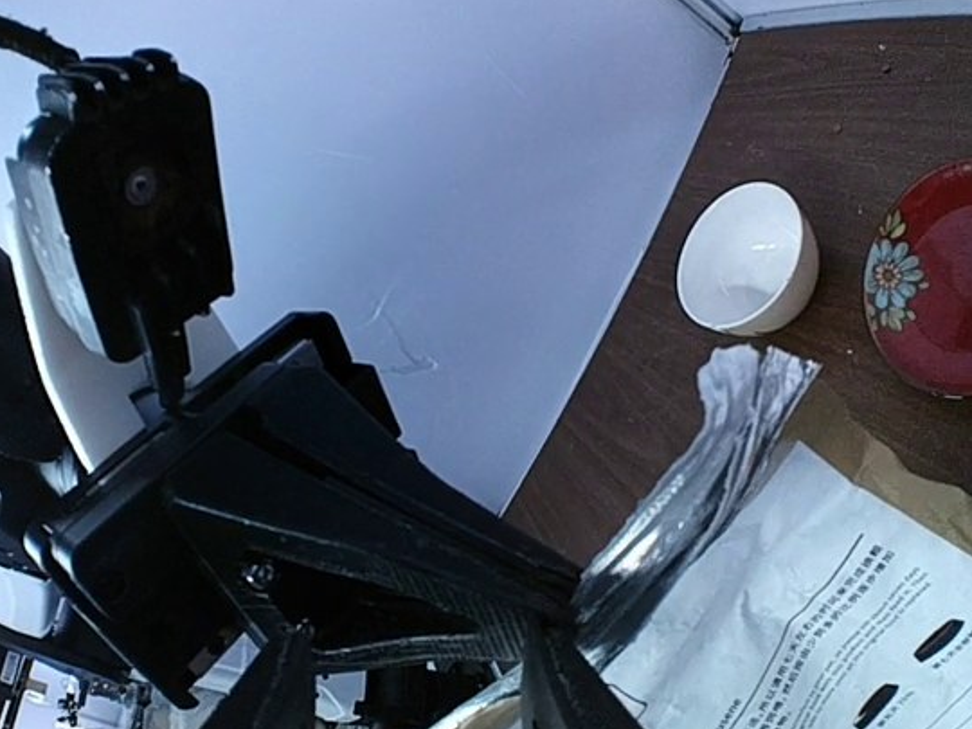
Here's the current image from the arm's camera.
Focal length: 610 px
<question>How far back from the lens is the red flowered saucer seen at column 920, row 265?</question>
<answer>29.5 centimetres</answer>
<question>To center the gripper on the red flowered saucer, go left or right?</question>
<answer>right</answer>
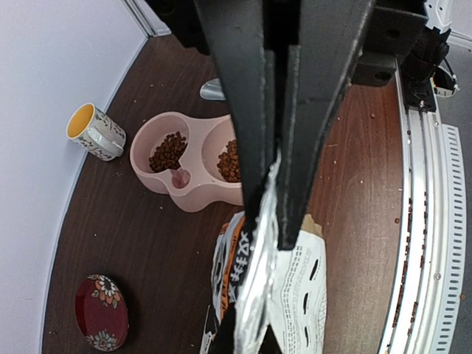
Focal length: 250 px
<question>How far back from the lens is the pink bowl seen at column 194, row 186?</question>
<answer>38.2 centimetres</answer>
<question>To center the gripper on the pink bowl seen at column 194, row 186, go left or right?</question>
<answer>left</answer>
